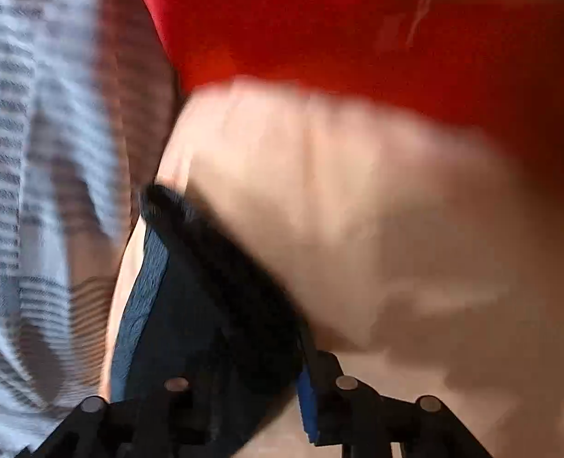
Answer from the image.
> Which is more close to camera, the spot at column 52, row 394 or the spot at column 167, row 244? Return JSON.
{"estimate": "spot at column 167, row 244"}
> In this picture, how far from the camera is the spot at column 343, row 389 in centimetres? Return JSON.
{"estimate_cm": 7.4}
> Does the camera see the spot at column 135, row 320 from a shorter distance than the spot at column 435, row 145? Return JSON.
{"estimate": false}
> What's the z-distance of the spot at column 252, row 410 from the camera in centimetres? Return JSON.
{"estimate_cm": 12.0}
